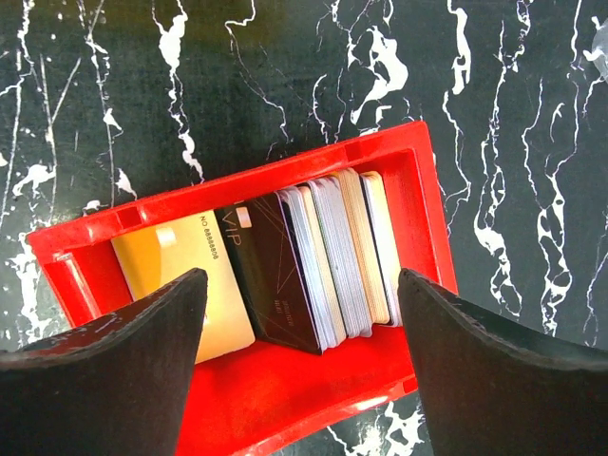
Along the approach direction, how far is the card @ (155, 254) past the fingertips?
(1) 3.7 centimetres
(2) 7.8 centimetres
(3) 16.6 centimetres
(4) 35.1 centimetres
(1) 3.7 centimetres

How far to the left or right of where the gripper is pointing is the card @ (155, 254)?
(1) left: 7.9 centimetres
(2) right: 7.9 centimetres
(1) left: 7.9 centimetres

